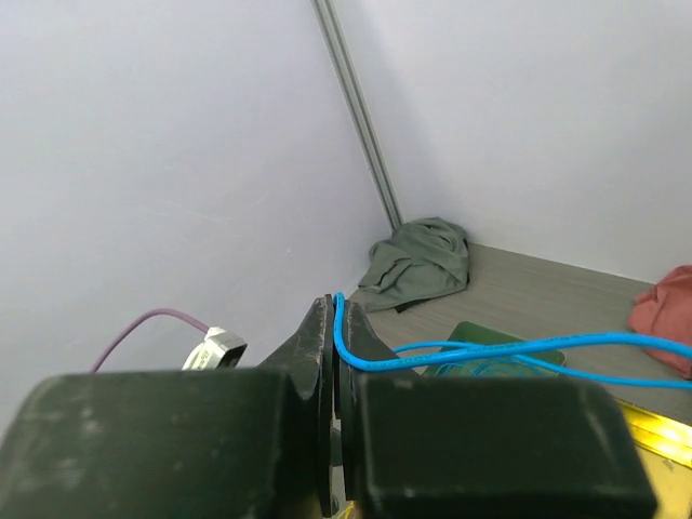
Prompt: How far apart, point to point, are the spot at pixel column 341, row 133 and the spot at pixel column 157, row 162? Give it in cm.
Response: 40.2 centimeters

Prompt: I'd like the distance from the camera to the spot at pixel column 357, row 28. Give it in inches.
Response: 32.4 inches

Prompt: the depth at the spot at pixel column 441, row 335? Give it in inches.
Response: 31.6 inches

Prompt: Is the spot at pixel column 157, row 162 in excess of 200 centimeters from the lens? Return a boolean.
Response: false

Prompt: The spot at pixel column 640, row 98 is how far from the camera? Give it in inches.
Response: 22.4 inches

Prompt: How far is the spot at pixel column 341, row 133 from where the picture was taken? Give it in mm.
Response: 940 millimeters

